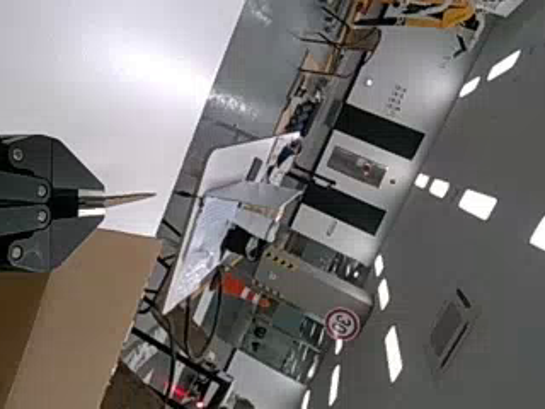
<question>please estimate depth for the spot at pixel (286, 125)
A rough figure will do.</question>
<answer>The spot at pixel (286, 125) sits about 4.8 metres away.</answer>
<question>The spot at pixel (310, 295) is how far from the camera? A rough figure will do.</question>
<answer>Roughly 8.3 metres.</answer>
<question>Camera-to-spot at pixel (193, 72) range? A rough figure will do.</question>
<answer>That's 0.5 metres.</answer>
<question>Estimate, in the real 3D scene, the distance from the spot at pixel (310, 295) to the spot at pixel (193, 72). A rough figure will do.</question>
<answer>~8.1 metres</answer>
<question>Where along the depth axis is the spot at pixel (258, 178), counting from the camera? A rough figure will do.</question>
<answer>The depth is 1.7 metres.</answer>
